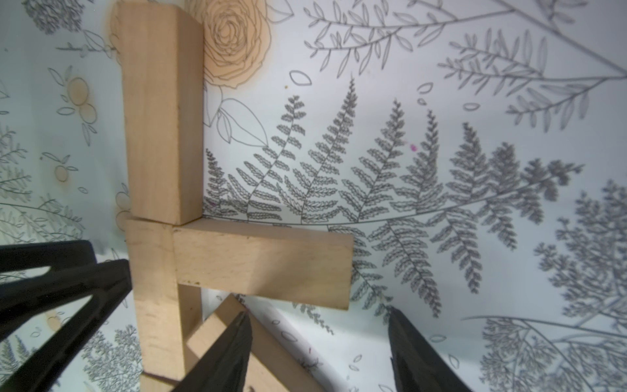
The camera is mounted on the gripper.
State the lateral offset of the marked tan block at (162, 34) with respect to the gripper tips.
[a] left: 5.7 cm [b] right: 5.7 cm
[a] left: 5.7 cm
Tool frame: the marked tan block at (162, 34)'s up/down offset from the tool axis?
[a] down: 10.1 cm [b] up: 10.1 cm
[b] up: 10.1 cm
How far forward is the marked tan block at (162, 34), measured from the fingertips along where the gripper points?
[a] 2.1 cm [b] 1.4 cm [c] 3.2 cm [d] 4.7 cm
[c] 3.2 cm
